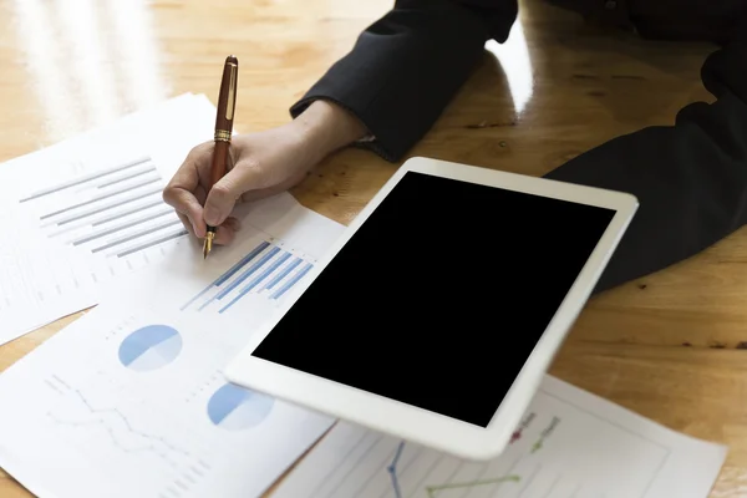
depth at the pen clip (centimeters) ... 95
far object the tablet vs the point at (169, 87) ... point at (169, 87)
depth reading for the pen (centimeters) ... 94
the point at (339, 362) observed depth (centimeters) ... 72
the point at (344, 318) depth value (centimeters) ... 75
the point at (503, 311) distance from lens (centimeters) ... 74
